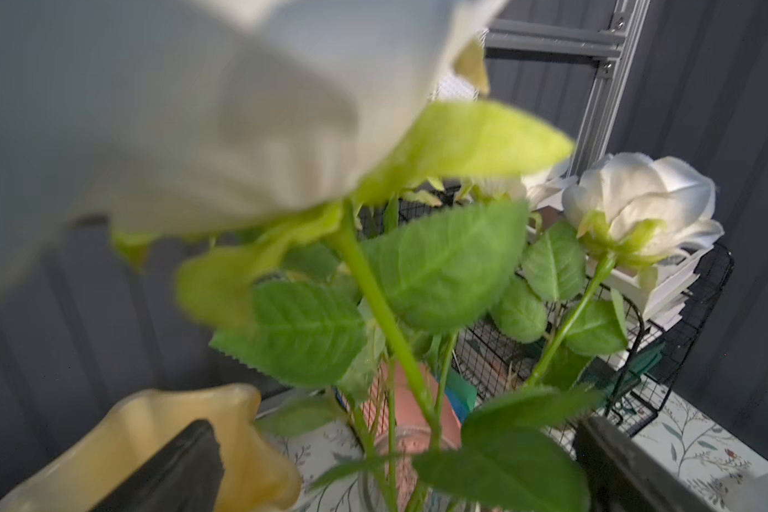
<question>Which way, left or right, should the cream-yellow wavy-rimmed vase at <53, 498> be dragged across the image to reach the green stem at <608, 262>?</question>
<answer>Right</answer>
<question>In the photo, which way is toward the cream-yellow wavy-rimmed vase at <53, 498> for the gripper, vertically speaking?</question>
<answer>Down</answer>
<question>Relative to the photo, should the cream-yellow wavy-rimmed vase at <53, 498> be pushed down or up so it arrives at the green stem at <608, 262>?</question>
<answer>Up</answer>
